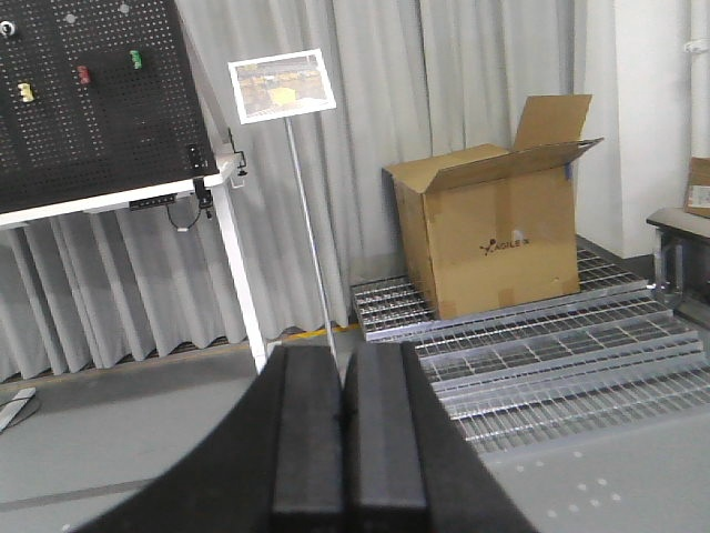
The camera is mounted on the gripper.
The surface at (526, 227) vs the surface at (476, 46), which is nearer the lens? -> I'd say the surface at (526, 227).
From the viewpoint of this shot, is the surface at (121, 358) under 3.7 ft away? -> no
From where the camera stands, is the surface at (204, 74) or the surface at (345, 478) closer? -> That's the surface at (345, 478).
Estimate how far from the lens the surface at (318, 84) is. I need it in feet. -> Roughly 5.6 ft.
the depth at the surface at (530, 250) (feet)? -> I'd say 6.0 ft.
